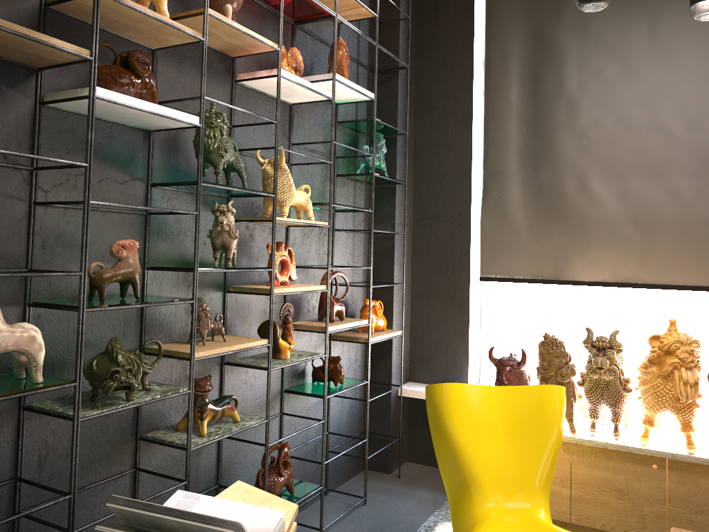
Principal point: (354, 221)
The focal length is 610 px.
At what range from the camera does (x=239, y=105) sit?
9.81 ft

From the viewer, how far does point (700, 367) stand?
2996 mm

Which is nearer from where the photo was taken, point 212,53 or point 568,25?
point 212,53

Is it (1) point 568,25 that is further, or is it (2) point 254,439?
(1) point 568,25

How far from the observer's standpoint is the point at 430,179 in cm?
438

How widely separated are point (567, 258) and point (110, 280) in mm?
2845

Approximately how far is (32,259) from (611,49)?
3460 mm

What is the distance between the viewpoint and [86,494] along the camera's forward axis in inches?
87.4

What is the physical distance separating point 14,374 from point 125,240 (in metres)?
0.56

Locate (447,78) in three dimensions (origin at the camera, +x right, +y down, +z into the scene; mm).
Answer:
(664, -1019, 4365)

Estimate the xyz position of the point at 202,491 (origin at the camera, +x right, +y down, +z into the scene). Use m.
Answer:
(-0.68, 1.21, 2.76)

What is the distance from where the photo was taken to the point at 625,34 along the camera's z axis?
3823 millimetres

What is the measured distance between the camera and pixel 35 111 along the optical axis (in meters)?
2.04

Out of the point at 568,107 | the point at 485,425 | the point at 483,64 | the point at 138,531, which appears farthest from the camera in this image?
the point at 483,64

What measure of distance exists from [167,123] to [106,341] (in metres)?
0.85

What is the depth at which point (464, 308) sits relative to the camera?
4211 millimetres

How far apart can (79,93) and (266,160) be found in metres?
1.09

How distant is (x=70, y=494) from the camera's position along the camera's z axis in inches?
73.0

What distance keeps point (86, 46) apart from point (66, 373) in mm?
1171

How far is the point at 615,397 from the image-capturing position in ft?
10.4

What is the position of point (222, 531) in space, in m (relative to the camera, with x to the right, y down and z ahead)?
(-0.35, 0.82, 1.61)

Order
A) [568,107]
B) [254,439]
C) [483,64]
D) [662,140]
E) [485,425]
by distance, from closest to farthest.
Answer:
[485,425] → [254,439] → [662,140] → [568,107] → [483,64]

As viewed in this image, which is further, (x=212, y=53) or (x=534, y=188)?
(x=534, y=188)
